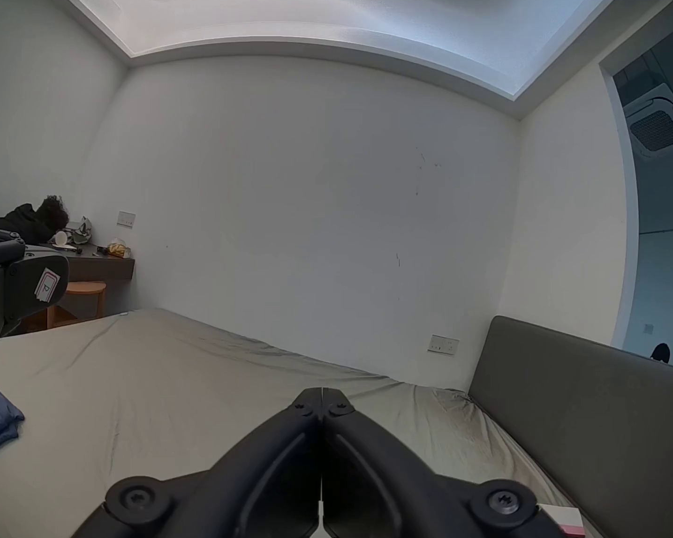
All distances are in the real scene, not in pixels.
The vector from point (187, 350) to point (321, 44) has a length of 1.88 metres.
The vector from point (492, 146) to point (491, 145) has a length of 0.01 metres.
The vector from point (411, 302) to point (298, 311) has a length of 0.62 metres.
